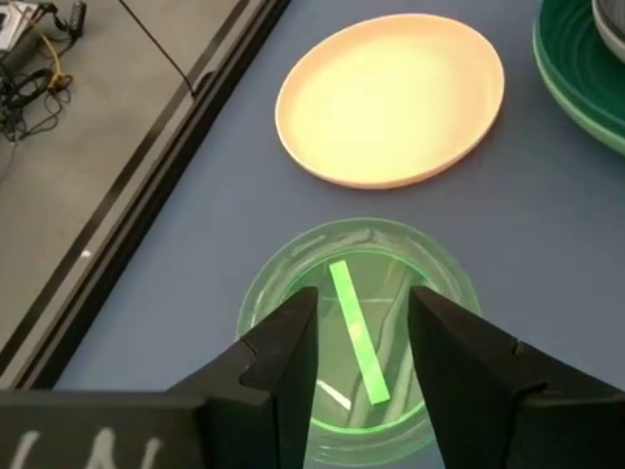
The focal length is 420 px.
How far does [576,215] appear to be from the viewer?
27.2 cm

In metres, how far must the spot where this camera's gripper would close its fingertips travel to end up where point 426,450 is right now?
0.167

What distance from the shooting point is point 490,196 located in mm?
296

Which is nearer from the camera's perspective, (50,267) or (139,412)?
(139,412)

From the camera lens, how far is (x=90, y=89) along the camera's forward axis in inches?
84.91

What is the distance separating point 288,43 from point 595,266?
35.4 cm

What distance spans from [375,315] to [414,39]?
0.855 ft

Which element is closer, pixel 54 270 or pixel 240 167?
pixel 240 167

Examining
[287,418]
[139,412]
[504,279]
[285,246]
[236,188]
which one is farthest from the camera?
[236,188]

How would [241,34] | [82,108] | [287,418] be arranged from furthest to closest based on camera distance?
[82,108] → [241,34] → [287,418]

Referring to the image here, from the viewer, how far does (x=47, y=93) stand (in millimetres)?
2232

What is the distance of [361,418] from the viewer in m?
0.250

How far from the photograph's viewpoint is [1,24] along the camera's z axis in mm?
2351

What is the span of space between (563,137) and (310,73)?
0.729ft

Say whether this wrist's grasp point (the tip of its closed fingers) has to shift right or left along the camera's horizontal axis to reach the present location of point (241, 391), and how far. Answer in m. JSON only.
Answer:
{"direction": "left", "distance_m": 0.023}

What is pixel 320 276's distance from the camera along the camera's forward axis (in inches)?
11.97

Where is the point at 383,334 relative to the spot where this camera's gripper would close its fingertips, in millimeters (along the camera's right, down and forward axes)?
(33, 44, 162)

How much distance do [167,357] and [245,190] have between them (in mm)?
147

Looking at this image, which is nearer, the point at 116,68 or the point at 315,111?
the point at 315,111

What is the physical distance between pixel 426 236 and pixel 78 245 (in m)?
1.671

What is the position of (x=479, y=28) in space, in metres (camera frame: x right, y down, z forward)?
(0.153, -0.188, 0.380)

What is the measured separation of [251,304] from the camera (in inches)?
12.17

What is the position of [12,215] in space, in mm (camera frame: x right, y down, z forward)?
(-1300, -82, 1853)

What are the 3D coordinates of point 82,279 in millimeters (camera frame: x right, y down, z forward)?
(-187, 37, 347)

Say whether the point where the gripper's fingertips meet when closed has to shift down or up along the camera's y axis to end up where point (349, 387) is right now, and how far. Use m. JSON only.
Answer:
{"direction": "down", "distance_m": 0.075}

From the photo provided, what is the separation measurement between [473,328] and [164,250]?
0.319m

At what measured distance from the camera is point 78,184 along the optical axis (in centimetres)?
182.7
